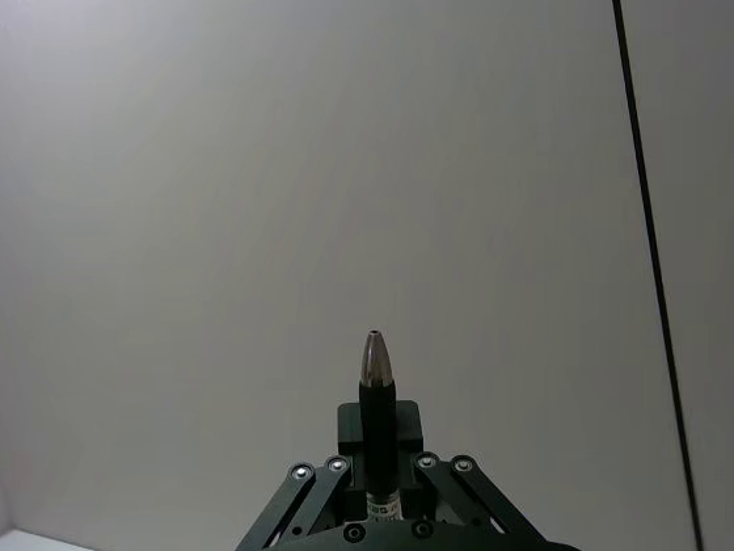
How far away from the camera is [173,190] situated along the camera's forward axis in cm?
51.3

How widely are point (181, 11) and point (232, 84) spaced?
3.36 inches

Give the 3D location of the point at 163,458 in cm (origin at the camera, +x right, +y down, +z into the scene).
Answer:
(-24.4, 21.9, 62.0)

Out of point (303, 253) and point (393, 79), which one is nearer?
point (393, 79)

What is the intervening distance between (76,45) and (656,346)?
601 millimetres

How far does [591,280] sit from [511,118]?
0.119 metres

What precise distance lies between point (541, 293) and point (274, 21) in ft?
0.978

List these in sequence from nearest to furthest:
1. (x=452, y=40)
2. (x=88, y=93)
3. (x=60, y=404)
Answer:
(x=452, y=40) < (x=88, y=93) < (x=60, y=404)

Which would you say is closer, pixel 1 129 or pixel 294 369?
pixel 294 369

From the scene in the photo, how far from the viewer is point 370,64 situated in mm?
380

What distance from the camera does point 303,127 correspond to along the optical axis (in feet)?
1.386

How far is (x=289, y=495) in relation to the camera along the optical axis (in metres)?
0.141

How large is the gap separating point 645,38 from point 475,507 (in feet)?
0.925

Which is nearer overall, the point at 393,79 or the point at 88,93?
the point at 393,79

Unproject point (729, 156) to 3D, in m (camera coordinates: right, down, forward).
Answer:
(0.202, -0.066, 0.284)

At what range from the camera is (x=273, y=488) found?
54.0 cm

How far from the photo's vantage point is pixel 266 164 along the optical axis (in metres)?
0.450

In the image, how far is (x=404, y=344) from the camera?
16.67 inches

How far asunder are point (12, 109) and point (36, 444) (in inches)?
19.24

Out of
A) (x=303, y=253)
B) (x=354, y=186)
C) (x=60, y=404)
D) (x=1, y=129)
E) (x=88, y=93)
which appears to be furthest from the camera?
(x=60, y=404)

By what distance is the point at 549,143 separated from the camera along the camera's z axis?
0.332 m

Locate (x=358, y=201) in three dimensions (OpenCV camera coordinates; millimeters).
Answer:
(-7, -60, 413)

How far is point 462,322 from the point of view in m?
0.393
